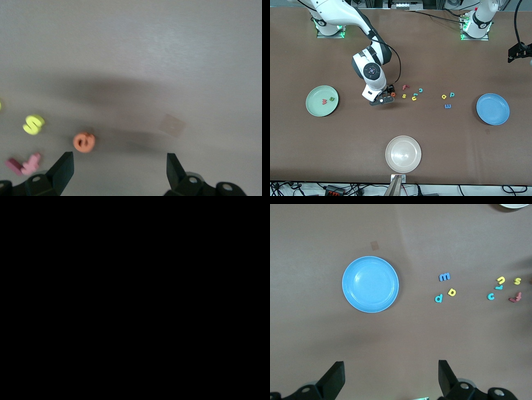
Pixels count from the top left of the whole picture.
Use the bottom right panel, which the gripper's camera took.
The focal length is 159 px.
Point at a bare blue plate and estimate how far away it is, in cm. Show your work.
Pixel: (370, 283)
Opposite edges: (342, 284), (398, 284)
Span in the image = 398 - 342 = 56 px
Real span ~ 19.8 cm
Depth = focal length * real span / span in the image = 159 * 19.8 / 56 = 56.2 cm
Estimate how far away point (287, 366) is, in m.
0.626
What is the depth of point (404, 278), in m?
0.574
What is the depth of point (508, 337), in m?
0.624
